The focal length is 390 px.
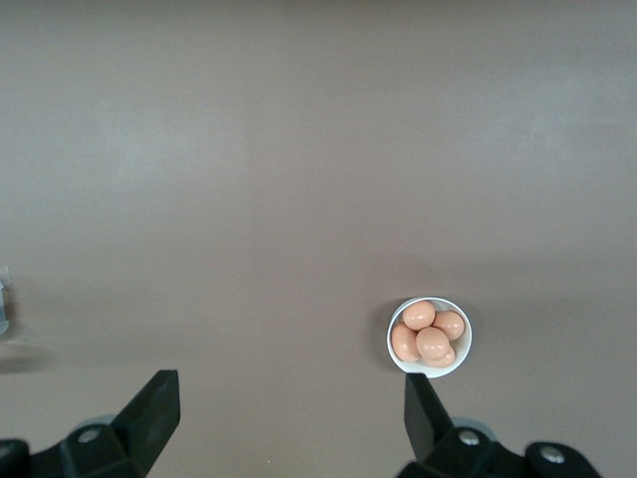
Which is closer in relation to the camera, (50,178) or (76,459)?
(76,459)

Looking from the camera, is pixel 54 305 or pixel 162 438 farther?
pixel 54 305

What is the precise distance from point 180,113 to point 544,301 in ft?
1.968

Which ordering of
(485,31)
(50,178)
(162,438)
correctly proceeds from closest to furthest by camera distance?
(162,438), (485,31), (50,178)

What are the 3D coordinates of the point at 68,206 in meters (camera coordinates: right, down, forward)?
(-0.374, -0.050, 0.566)

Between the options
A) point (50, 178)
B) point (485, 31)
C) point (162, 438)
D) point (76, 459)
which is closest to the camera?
point (76, 459)

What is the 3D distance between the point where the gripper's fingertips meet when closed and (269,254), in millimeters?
413

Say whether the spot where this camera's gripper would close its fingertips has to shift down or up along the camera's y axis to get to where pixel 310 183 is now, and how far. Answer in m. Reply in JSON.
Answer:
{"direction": "up", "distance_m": 0.141}

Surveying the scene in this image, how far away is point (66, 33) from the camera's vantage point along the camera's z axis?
531mm

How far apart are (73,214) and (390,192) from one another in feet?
1.540

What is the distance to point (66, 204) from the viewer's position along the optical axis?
0.565m

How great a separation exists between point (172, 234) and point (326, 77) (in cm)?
31.7

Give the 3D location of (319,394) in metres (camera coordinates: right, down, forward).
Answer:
(-0.001, 0.240, 0.599)

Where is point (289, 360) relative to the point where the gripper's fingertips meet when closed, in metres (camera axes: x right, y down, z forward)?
(-0.038, 0.125, 0.428)

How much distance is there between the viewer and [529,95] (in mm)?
532

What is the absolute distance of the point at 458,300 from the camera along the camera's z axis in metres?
0.574

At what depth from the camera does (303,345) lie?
588 mm

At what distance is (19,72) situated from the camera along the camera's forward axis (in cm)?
54.0

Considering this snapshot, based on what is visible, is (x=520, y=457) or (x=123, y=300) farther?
(x=123, y=300)

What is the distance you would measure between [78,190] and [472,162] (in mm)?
574

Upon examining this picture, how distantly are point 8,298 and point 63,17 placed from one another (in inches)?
16.57

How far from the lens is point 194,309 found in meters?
0.584

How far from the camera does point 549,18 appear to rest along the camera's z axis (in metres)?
0.518

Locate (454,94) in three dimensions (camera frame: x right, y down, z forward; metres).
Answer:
(0.186, -0.204, 0.534)

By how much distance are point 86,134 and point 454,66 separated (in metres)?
0.531

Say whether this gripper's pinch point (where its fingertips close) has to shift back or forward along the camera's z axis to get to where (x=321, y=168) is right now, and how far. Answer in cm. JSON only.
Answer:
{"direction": "forward", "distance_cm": 38.7}

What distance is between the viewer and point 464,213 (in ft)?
1.826
